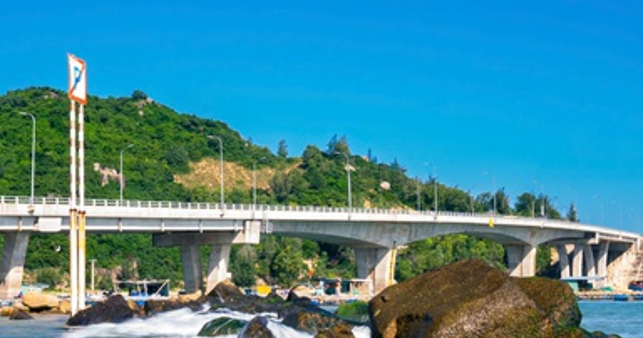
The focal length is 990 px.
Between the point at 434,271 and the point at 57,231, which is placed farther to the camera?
the point at 57,231

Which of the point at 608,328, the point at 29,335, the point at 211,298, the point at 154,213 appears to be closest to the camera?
the point at 29,335

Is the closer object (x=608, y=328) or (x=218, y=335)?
(x=218, y=335)

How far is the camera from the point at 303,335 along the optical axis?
104 feet

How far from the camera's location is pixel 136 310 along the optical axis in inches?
2105

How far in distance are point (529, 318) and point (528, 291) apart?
2.40 meters

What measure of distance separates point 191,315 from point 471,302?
103ft

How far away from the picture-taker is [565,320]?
23.1m

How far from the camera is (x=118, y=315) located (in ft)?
163

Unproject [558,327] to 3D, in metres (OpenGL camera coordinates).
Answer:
(5.13, -3.43, -21.70)

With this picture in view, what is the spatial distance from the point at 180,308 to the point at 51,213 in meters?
16.3

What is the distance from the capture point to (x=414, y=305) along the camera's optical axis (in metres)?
23.2

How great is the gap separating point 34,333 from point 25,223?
2539 cm

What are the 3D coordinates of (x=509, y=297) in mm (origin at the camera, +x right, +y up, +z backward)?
(4137, -2820, -21975)

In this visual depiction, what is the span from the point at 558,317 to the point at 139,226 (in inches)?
2181

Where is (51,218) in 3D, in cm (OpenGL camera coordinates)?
(-1849, -338, -6667)

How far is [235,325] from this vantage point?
37043 millimetres

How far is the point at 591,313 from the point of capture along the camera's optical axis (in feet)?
230

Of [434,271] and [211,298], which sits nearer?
[434,271]

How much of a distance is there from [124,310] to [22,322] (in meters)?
6.11

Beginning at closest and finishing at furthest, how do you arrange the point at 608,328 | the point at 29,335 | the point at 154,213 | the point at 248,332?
the point at 248,332 < the point at 29,335 < the point at 608,328 < the point at 154,213

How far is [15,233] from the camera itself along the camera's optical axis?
6673cm

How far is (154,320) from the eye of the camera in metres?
48.6
